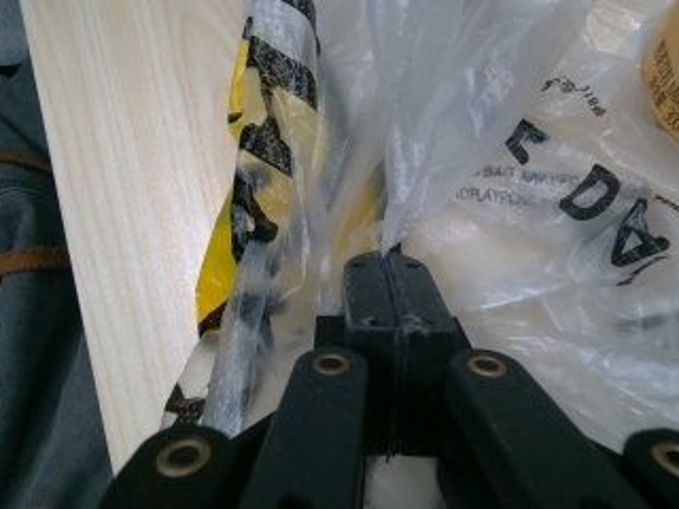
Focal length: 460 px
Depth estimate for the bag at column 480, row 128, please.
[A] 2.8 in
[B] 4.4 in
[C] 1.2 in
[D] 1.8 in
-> B
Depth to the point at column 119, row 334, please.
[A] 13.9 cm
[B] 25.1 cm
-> A
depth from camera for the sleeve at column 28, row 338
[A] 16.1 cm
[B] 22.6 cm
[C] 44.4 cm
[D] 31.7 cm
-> B
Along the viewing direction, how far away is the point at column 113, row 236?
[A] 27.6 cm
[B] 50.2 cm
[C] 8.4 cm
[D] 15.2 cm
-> D
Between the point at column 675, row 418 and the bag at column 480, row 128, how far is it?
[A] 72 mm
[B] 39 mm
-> A
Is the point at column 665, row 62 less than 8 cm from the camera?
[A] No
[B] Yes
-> A
